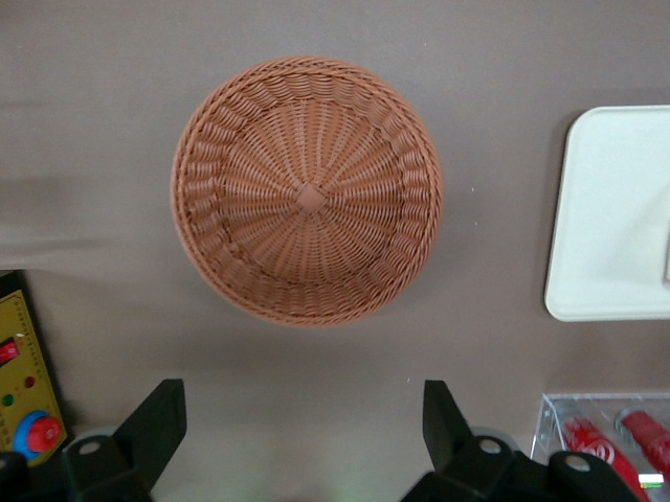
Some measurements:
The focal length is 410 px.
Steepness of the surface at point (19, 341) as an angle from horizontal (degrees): 89 degrees
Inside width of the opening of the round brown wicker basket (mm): 273 millimeters
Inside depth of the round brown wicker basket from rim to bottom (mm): 44 millimeters
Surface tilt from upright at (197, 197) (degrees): 32 degrees
